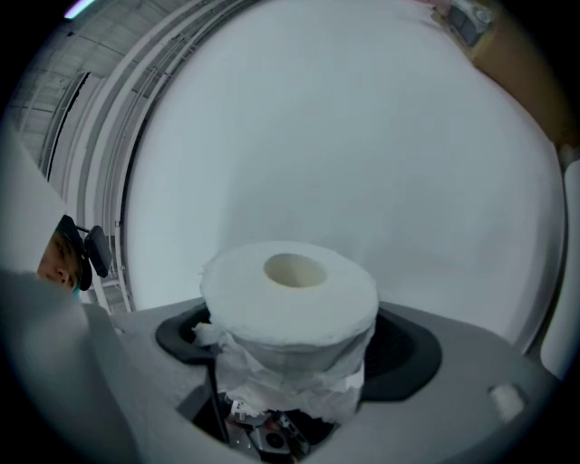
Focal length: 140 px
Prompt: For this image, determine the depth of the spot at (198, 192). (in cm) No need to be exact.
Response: 35 centimetres from the camera.

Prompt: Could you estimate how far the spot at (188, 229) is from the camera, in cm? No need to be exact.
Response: Around 37 centimetres.

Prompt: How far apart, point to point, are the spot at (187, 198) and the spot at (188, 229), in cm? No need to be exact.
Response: approx 10 centimetres

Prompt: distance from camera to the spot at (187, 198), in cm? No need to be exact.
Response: 37 centimetres.

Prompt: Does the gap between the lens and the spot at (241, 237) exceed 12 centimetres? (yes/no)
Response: Yes

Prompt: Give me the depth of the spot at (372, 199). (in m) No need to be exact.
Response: I'd say 0.21 metres.

